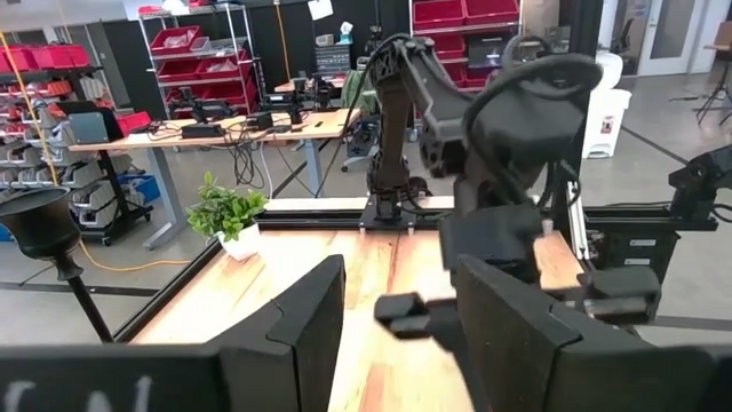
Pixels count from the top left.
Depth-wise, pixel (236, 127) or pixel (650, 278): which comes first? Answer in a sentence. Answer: Pixel (650, 278) sits closer.
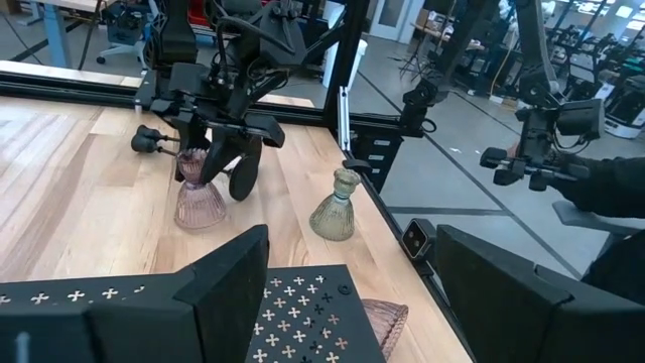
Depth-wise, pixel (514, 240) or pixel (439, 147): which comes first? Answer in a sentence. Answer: Pixel (514, 240) sits closer.
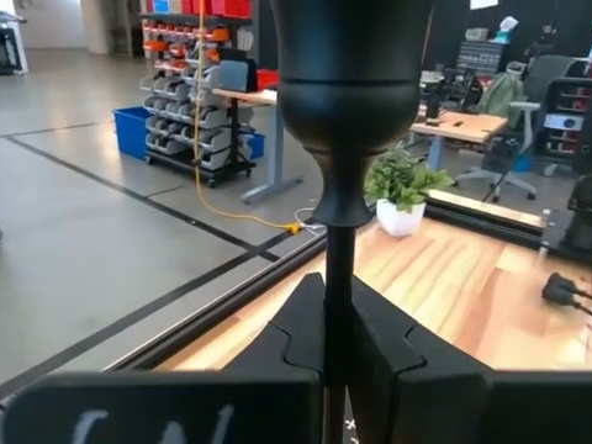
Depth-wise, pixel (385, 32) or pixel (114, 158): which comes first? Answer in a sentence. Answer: Pixel (385, 32) sits closer.
